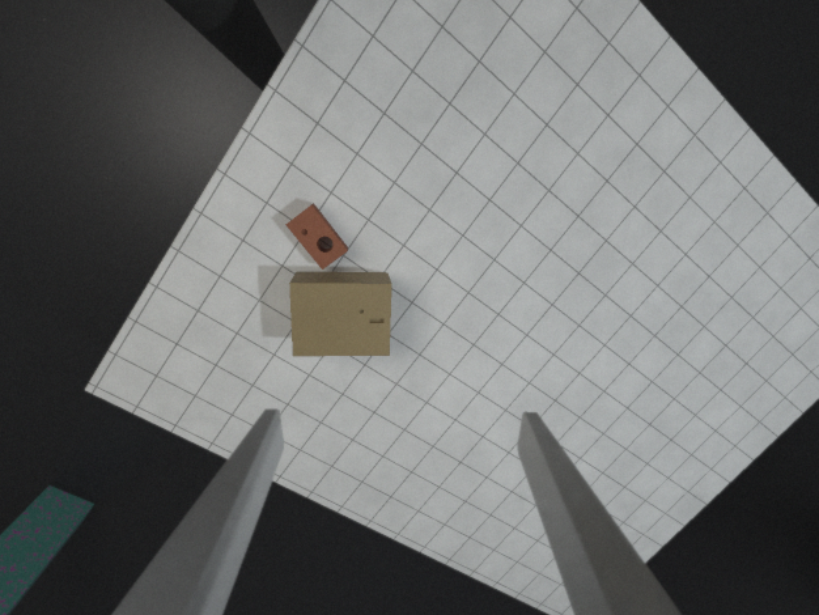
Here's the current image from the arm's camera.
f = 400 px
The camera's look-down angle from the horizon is 71°.
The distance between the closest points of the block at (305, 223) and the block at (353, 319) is 0.7 cm.
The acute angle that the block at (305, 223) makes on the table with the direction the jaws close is 54°.
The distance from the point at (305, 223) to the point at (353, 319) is 11.4 cm.
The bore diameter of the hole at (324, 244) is 1.8 cm.
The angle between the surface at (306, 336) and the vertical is 90°.
